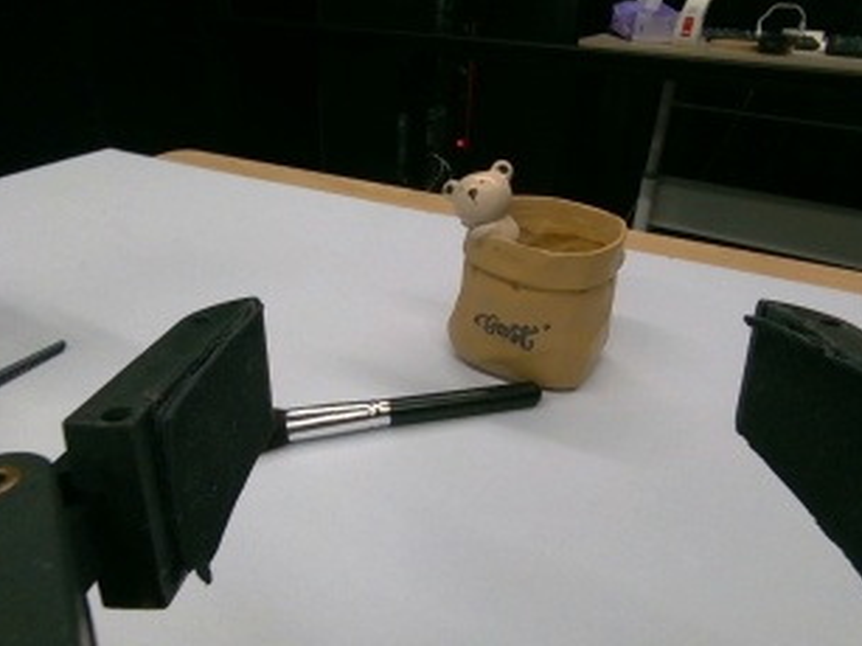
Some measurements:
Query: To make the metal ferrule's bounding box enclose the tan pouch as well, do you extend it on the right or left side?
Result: right
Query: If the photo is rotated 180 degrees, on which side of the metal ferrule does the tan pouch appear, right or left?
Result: left
